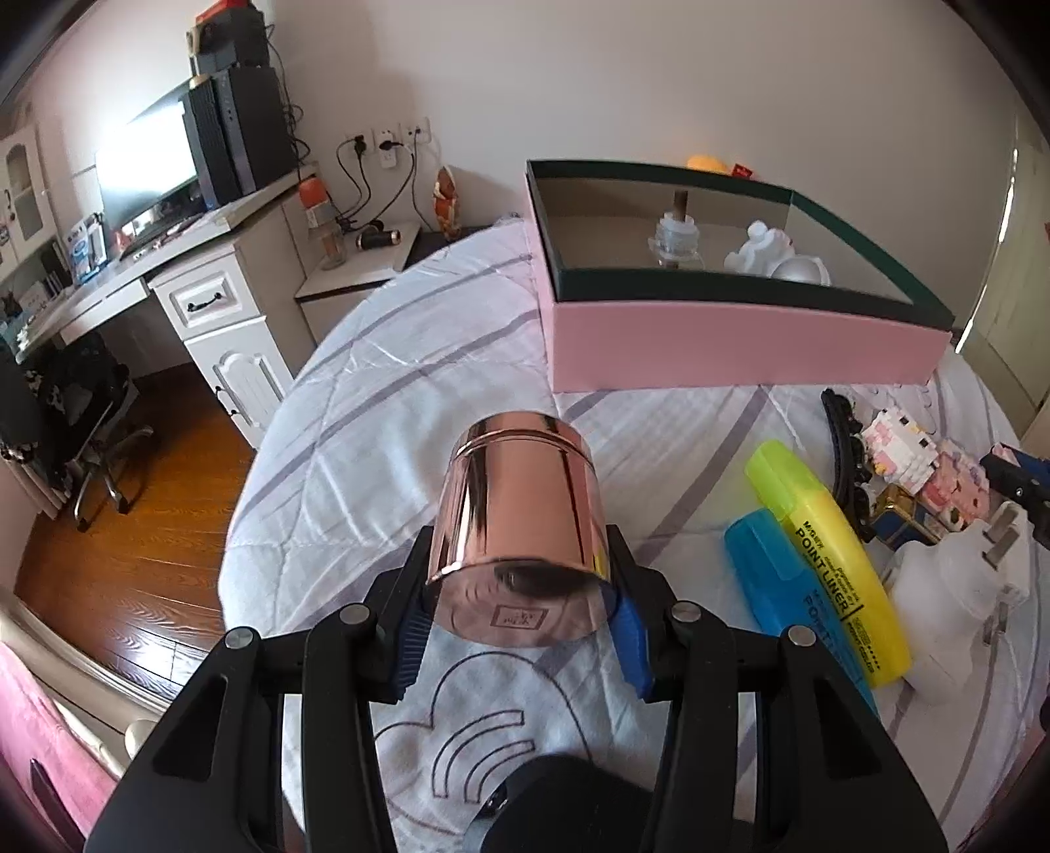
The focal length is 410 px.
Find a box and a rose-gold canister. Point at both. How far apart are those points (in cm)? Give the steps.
Box: pixel (625, 321), depth ≈ 15.0 cm
Rose-gold canister: pixel (519, 552), depth ≈ 8.0 cm
Offset across the image ≈ 8.0 cm
Depth offset = 15.0 - 8.0 = 7.0 cm
Distance = √(offset across the image² + depth offset²) = √(8.0² + 7.0²) = 10.6 cm
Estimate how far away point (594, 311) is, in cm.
14.7
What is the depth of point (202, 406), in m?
1.279
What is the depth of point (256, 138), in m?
0.641
